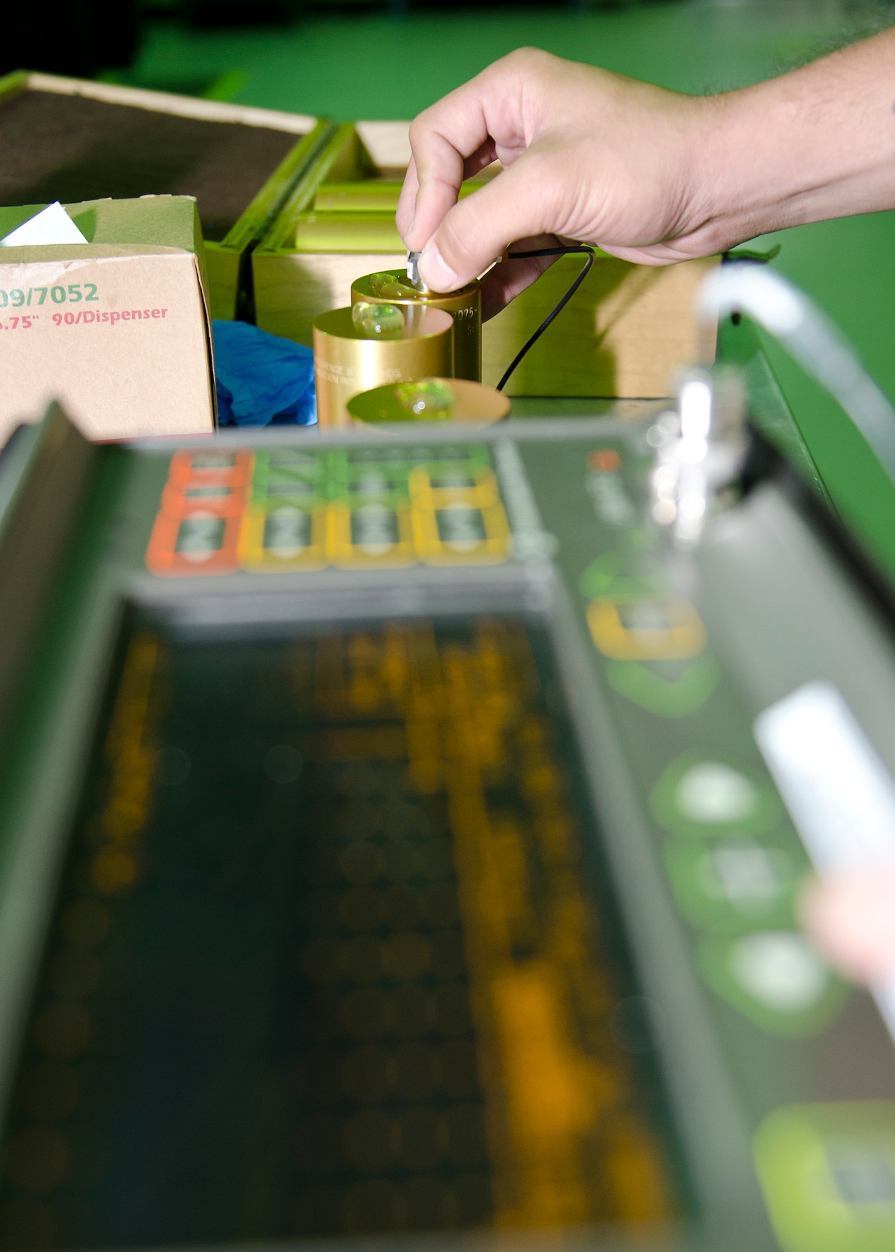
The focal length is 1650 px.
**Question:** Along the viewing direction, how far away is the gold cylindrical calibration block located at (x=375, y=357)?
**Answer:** Looks like 84.5 cm.

